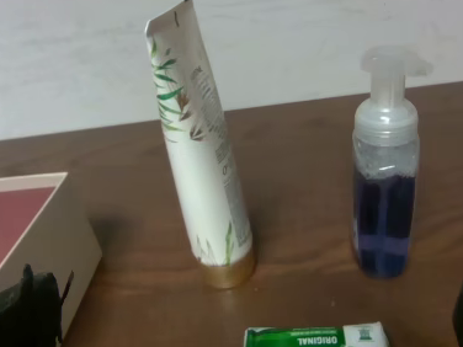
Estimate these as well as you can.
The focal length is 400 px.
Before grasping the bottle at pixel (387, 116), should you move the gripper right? Yes
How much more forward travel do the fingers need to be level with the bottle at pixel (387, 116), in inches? About 6.9 in along the axis.
